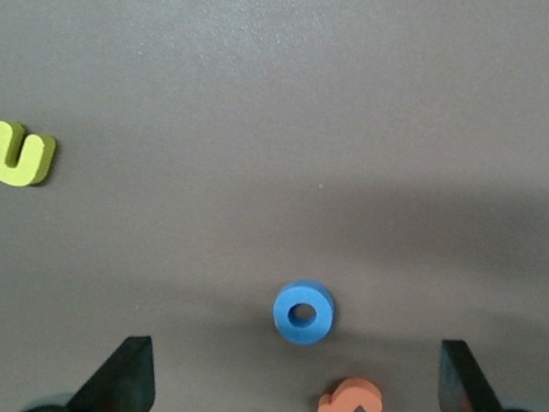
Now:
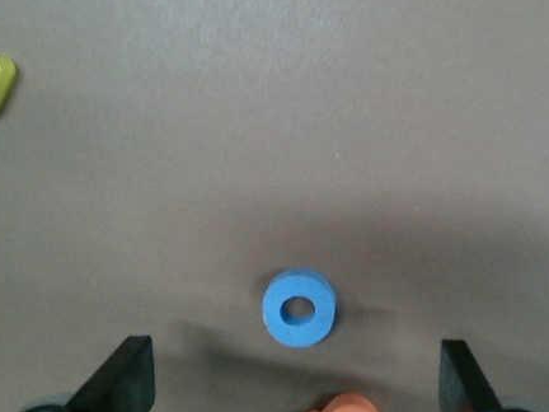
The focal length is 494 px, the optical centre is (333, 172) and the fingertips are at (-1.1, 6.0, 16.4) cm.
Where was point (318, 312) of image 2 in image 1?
[319, 315]
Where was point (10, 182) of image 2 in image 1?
[62, 234]
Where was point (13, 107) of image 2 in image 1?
[58, 174]
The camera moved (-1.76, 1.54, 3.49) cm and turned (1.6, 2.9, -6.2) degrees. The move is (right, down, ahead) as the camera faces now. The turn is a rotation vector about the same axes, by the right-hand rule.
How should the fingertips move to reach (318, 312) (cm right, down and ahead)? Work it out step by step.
Match in image 1: (319, 315)
Lens distortion: small
Corrected for the turn = (319, 315) rotated by (-1.6, -2.9, 6.2) degrees = (277, 327)
Disparity in x = 277 - 318 = -41 px
Pixels from centre = 277 - 333 = -56 px
Depth = (focal length · move right - pixels from centre · move ahead) / disparity = (494 · (-1.76) - (-56) · 3.49) / (-41) = (-869.44 - (-195.44)) / (-41) = -674 / (-41) = 16.4 cm
Right of the camera = (x - centre x) · depth / focal length = (318 - 333) · 16.4 / 494 = -0.5 cm
Down from the camera = (y - centre y) · depth / focal length = (312 - 172) · 16.4 / 494 = 4.6 cm
Offset = (right, down, depth) - fingertips = (-0.5, 4.6, 16.4) - (-1.1, 6.0, 16.4) = (0.6, -1.4, 0.0) cm
Between the fingers? maybe
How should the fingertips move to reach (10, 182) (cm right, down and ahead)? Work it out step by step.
Match in image 1: (62, 234)
Lens distortion: small
Corrected for the turn = (62, 234) rotated by (-1.6, -2.9, 6.2) degrees = (22, 218)
Disparity in y = 218 - 182 = 36 px
Pixels from centre = 218 - 172 = 46 px
Depth = (focal length · move down - pixels from centre · move ahead) / disparity = (494 · 1.54 - 46 · 3.49) / 36 = (760.76 - 160.54) / 36 = 600.22 / 36 = 16.7 cm
Right of the camera ≈ -11.1 cm
Down from the camera ≈ 0.3 cm
Offset = (right, down, depth) - fingertips = (-11.1, 0.3, 16.7) - (-1.1, 6.0, 16.4) = (-10.0, -5.7, 0.3) cm
Between the fingers? no
